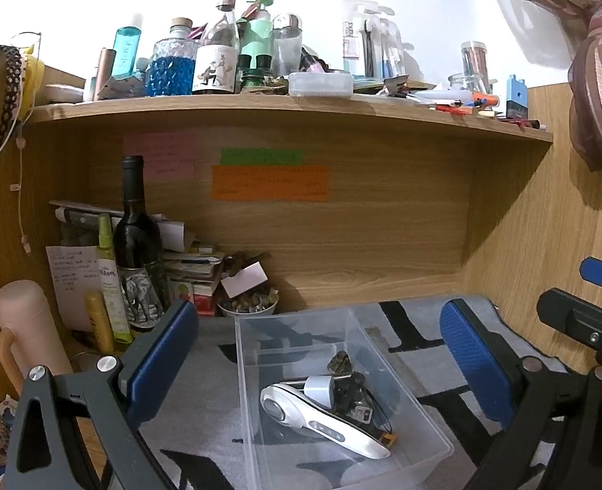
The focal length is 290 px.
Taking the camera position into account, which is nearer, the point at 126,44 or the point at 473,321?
the point at 473,321

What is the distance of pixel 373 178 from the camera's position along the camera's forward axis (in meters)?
0.52

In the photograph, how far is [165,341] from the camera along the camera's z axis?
83 mm

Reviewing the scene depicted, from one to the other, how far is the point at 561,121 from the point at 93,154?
813 mm

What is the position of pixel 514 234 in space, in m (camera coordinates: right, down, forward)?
(0.379, -0.010, 0.421)

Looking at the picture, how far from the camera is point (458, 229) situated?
22.25 inches

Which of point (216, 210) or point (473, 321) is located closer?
point (473, 321)

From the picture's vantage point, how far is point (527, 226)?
0.39 meters

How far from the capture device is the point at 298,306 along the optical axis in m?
0.57

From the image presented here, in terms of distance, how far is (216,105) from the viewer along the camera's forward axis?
0.26 m

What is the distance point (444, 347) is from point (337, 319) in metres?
0.19

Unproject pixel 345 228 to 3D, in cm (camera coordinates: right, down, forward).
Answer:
(8.2, -3.1, 54.1)

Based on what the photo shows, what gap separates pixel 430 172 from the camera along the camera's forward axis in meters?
0.52

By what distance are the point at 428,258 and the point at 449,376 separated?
0.944ft

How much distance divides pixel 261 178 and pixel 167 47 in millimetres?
278

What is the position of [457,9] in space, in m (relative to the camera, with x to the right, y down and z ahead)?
(0.353, -0.534, 0.433)

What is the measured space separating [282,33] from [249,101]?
168 mm

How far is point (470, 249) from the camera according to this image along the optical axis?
0.56 metres

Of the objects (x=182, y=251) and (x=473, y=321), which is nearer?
(x=473, y=321)

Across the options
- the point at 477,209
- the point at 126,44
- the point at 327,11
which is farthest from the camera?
the point at 477,209

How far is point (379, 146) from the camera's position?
1.640ft

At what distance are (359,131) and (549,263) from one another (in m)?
0.40

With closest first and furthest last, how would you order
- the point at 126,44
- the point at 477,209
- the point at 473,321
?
the point at 473,321 → the point at 126,44 → the point at 477,209
